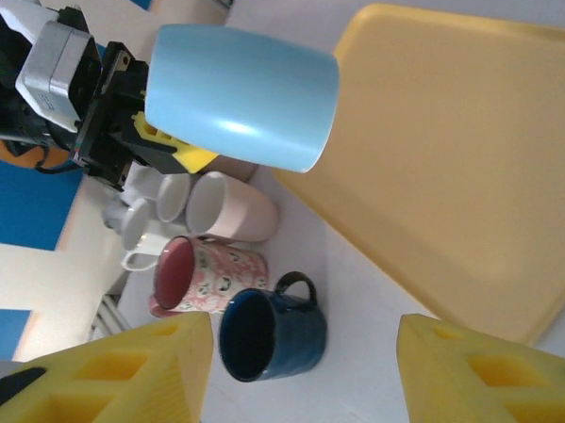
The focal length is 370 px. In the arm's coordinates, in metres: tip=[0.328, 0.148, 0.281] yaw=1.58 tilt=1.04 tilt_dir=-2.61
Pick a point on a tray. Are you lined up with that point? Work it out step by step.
Tray: pixel (453, 159)
Spot straight below the gripper: (526, 340)
Offset right in the picture ≈ -0.032 m
Offset up in the picture ≈ 0.166 m
Picture right, in the arm's axes = (cos(yaw), sin(yaw)) = (cos(1.58), sin(1.58)) = (-0.009, 1.000)
Picture up, in the arm's axes = (-sin(yaw), cos(yaw)) = (-1.000, -0.009)
Move = offset right × picture right + offset up × picture up = -0.032 × (-0.009, 1.000) + 0.166 × (-1.000, -0.009) = (-0.166, -0.033) m
New position = tip + move = (0.328, 0.148) + (-0.166, -0.033) = (0.162, 0.115) m
Length of the move = √((-0.166)² + (-0.033)²) = 0.169 m
Lined up (within 0.02 m)? 0.169 ≥ 0.02, so no
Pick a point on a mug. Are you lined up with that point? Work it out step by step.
Mug: pixel (240, 98)
Spot straight below the gripper: (526, 340)
Offset right in the picture ≈ -0.072 m
Offset up in the picture ≈ 0.123 m
Picture right, in the arm's axes = (cos(yaw), sin(yaw)) = (cos(1.58), sin(1.58)) = (-0.009, 1.000)
Picture up, in the arm's axes = (-sin(yaw), cos(yaw)) = (-1.000, -0.009)
Move = offset right × picture right + offset up × picture up = -0.072 × (-0.009, 1.000) + 0.123 × (-1.000, -0.009) = (-0.122, -0.073) m
New position = tip + move = (0.328, 0.148) + (-0.122, -0.073) = (0.206, 0.075) m
Length of the move = √((-0.122)² + (-0.073)²) = 0.142 m
Lined up (within 0.02 m)? 0.142 ≥ 0.02, so no
